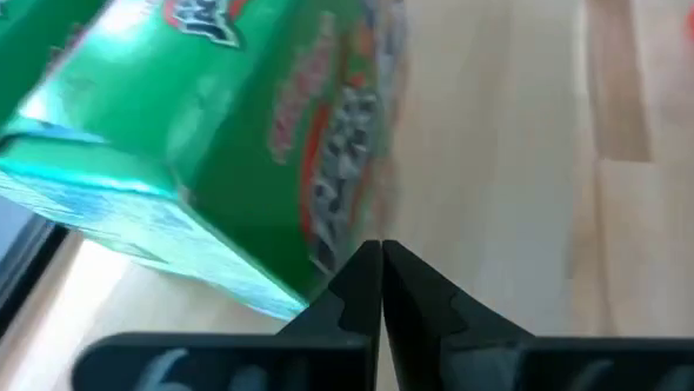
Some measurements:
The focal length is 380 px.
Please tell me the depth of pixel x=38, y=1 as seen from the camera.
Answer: roughly 3.4 inches
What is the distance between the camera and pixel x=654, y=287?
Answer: roughly 10.4 inches
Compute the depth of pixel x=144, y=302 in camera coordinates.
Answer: roughly 7.0 inches
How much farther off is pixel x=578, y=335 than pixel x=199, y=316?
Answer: roughly 3.7 inches
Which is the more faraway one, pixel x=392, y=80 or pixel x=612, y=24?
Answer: pixel x=612, y=24
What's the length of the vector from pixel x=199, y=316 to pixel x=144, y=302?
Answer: roughly 1.2 inches
